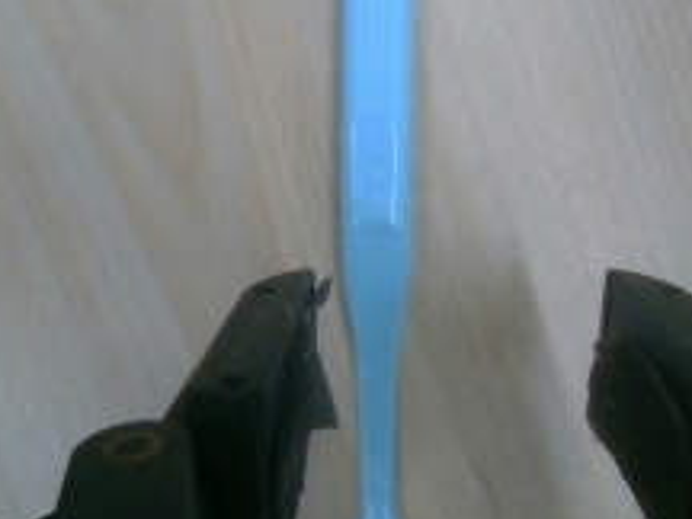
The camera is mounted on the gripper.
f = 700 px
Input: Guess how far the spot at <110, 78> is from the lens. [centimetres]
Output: 13.1 centimeters
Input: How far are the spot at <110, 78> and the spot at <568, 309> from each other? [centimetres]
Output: 9.5 centimeters
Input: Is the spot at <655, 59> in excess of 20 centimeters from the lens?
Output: No
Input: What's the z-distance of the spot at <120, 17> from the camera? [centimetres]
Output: 13.0 centimeters
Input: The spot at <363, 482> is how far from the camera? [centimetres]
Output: 13.3 centimeters
